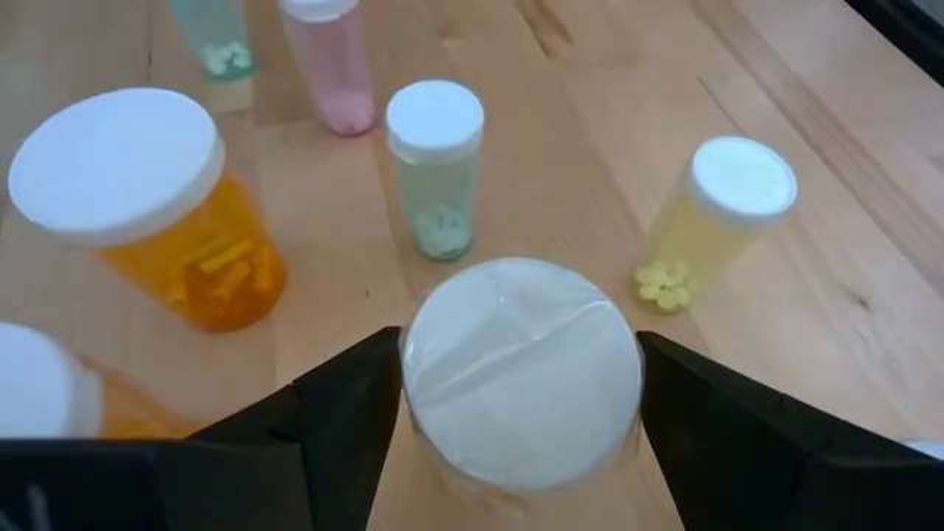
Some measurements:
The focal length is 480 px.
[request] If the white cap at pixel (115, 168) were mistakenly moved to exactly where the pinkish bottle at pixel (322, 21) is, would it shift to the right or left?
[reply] right
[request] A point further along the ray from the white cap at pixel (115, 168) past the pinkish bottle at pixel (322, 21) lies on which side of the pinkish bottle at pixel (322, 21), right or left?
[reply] right
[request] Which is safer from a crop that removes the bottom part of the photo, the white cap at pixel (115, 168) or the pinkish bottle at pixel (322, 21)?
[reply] the pinkish bottle
